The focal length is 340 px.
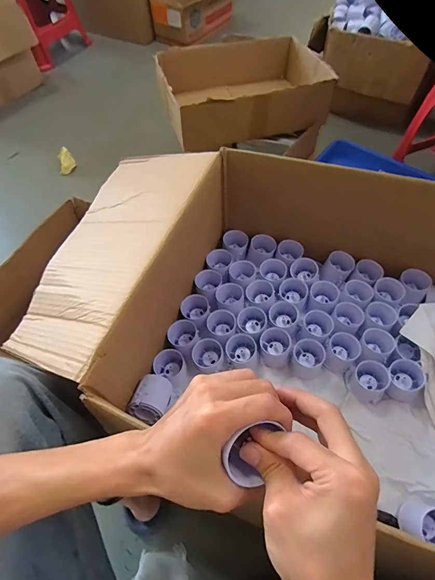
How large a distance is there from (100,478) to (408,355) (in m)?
0.527

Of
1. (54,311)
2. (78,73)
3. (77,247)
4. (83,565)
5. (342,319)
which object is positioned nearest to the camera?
(83,565)

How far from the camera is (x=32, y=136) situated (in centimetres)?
133.7

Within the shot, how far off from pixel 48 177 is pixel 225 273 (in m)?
1.108

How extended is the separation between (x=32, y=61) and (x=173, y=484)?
1.746 metres

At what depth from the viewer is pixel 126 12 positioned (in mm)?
1559

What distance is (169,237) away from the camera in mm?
469

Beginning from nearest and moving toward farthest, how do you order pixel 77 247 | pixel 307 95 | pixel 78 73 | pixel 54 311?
1. pixel 54 311
2. pixel 77 247
3. pixel 307 95
4. pixel 78 73

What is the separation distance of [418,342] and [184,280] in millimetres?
401

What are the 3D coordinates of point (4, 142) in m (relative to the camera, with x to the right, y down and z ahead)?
(-0.801, -0.555, 1.284)

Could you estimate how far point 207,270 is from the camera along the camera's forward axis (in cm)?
66.6

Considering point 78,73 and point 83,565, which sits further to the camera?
point 78,73

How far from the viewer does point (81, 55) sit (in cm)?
156.3

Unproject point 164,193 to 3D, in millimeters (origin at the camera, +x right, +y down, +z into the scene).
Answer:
(-83, -152, 536)

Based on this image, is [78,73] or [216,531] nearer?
[216,531]

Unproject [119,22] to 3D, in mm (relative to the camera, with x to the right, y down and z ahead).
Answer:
(-454, -1244, 1580)

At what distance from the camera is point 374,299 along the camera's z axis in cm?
62.4

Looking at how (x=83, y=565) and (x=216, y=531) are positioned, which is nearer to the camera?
(x=83, y=565)

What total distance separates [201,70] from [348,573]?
1107 mm

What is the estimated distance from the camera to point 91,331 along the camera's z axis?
1.337 ft

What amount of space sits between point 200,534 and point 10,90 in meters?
1.714

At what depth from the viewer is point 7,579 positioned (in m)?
0.313

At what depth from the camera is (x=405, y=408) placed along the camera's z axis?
55.2 centimetres
